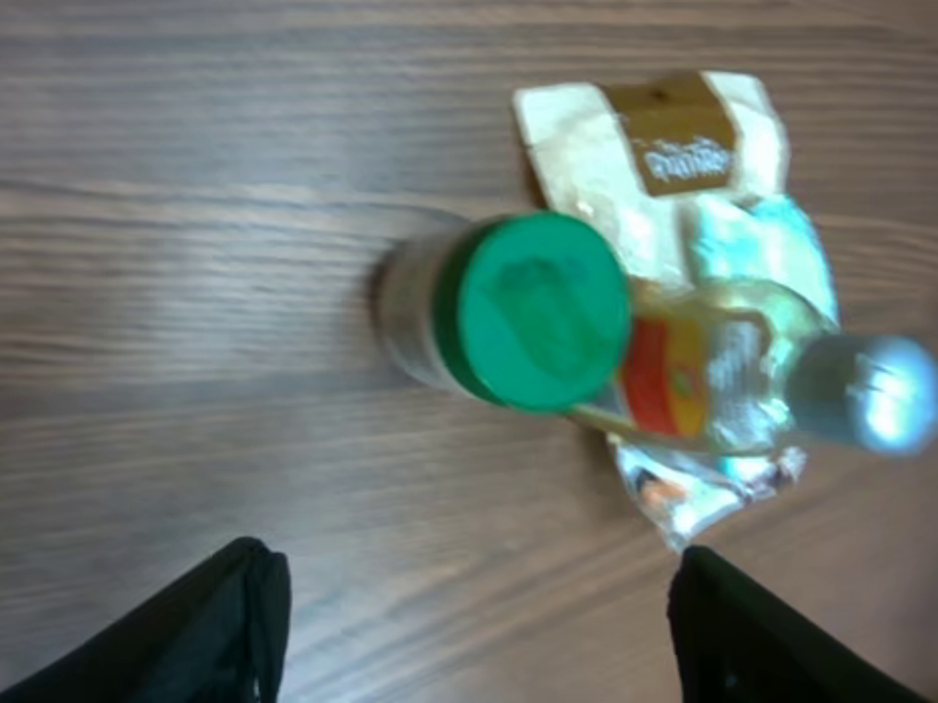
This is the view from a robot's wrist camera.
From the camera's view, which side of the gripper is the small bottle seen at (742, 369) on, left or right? right
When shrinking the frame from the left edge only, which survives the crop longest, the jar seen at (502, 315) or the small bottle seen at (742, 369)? the small bottle
